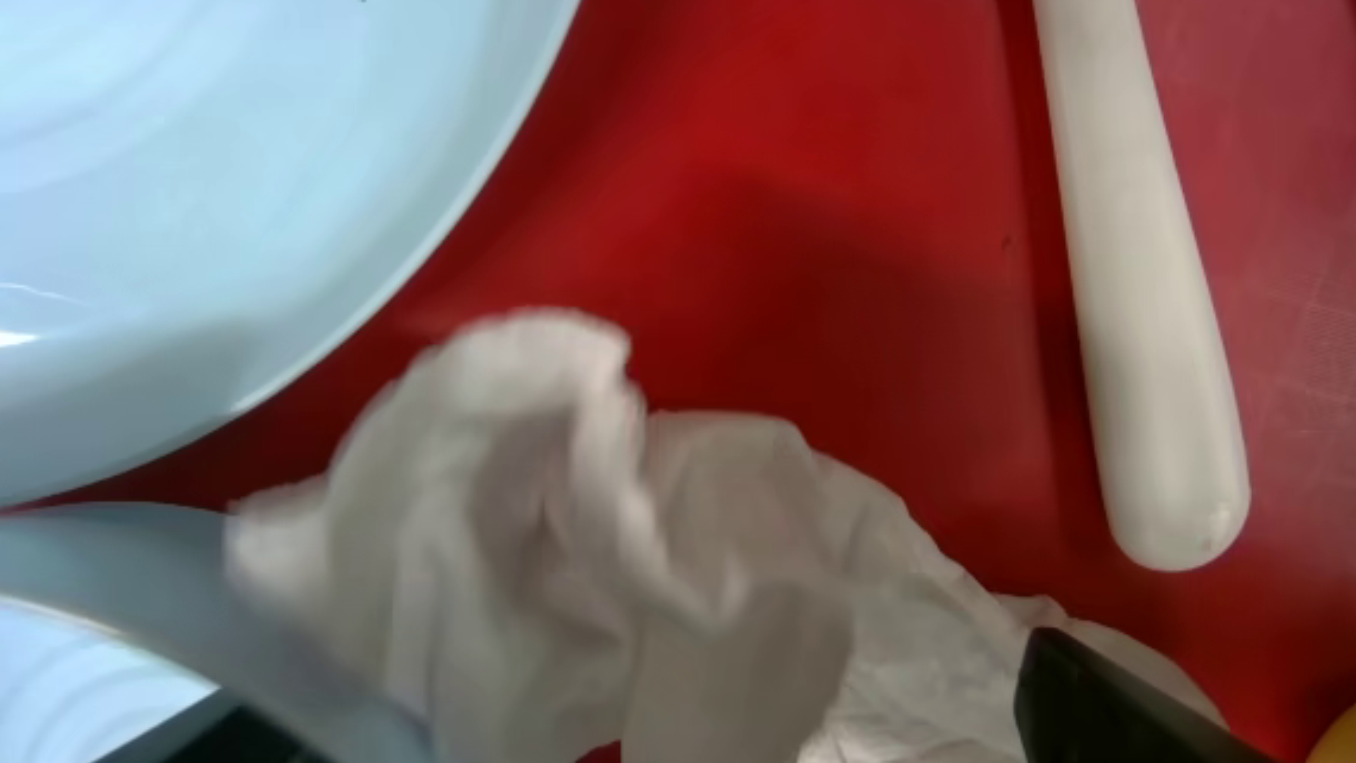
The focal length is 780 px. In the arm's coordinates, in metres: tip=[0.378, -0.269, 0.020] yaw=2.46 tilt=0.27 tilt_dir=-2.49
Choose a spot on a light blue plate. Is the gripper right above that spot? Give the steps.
Light blue plate: at (177, 153)
Spot straight below the gripper: (684, 603)
Gap right in the image ≈ -0.066 m
Gap up in the image ≈ 0.062 m
Image right, in the arm's axes = (cos(yaw), sin(yaw)) = (cos(2.46), sin(2.46)) = (-0.777, 0.630)
Image up, in the arm's axes = (-sin(yaw), cos(yaw)) = (-0.630, -0.777)
Move = gap right * image right + gap up * image up = -0.066 * (-0.777, 0.630) + 0.062 * (-0.630, -0.777) = (0.012, -0.090) m
Target = tip + move = (0.378, -0.269) + (0.012, -0.090) = (0.390, -0.359) m
Length of the move = sqrt(0.012^2 + (-0.090)^2) = 0.091 m
Lined up (within 0.02 m)? 0.091 >= 0.02, so no
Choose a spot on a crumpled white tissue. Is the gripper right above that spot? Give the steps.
Crumpled white tissue: at (576, 559)
Spot straight below the gripper: (684, 603)
Gap right in the image ≈ -0.016 m
Gap up in the image ≈ 0.007 m
Image right, in the arm's axes = (cos(yaw), sin(yaw)) = (cos(2.46), sin(2.46)) = (-0.777, 0.630)
Image up, in the arm's axes = (-sin(yaw), cos(yaw)) = (-0.630, -0.777)
Move = gap right * image right + gap up * image up = -0.016 * (-0.777, 0.630) + 0.007 * (-0.630, -0.777) = (0.008, -0.016) m
Target = tip + move = (0.378, -0.269) + (0.008, -0.016) = (0.386, -0.285) m
Length of the move = sqrt(0.008^2 + (-0.016)^2) = 0.018 m
Lined up (within 0.02 m)? 0.018 < 0.02, so yes
